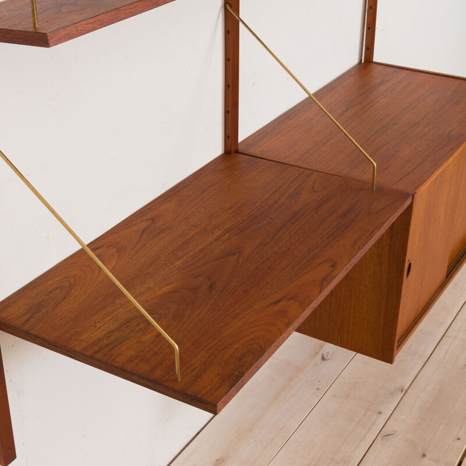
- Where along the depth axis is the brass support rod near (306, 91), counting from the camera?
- Maybe 2.06 metres.
